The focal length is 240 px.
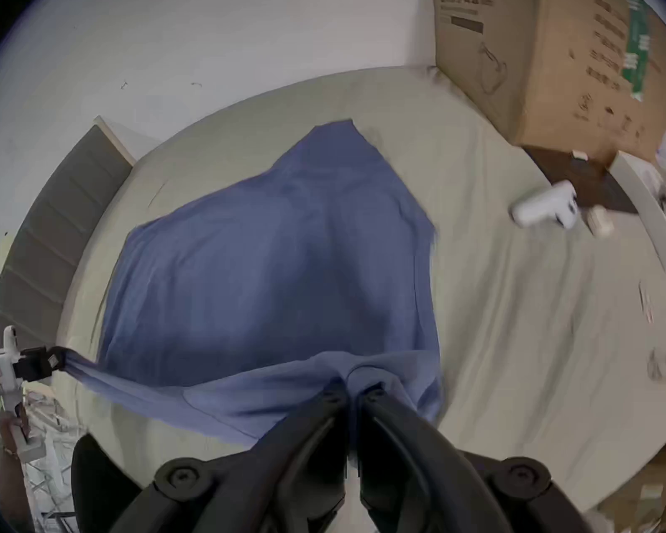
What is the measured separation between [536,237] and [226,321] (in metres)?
0.43

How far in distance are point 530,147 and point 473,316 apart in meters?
0.40

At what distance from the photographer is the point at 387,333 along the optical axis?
0.761ft

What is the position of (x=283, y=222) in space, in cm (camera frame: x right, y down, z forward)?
(-7.4, -6.5, 34.2)

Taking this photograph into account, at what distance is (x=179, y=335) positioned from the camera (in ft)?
0.95

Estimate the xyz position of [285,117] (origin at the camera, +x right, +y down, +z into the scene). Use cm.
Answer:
(-13.1, -40.0, 55.6)

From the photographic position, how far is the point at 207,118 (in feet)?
2.67

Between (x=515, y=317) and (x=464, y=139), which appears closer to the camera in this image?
(x=515, y=317)

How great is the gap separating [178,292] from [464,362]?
16.16 inches

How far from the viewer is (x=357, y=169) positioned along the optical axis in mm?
351

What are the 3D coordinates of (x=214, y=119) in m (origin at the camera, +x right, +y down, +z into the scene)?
(-0.477, -0.587, 0.761)

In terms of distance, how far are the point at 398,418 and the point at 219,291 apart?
303 mm

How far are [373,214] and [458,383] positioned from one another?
228 millimetres

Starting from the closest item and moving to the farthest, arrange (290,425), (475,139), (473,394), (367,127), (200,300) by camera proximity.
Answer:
(290,425)
(473,394)
(200,300)
(475,139)
(367,127)

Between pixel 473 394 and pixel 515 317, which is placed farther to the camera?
pixel 515 317

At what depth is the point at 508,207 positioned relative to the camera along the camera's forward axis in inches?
10.74

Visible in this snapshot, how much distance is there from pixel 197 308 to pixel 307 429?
306mm

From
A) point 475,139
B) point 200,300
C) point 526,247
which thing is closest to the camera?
point 526,247

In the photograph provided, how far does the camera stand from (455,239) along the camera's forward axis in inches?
10.57

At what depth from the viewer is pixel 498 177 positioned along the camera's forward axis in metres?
0.30

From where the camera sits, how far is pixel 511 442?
0.14m

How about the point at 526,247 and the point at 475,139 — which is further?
the point at 475,139

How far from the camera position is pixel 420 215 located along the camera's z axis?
29.5 centimetres
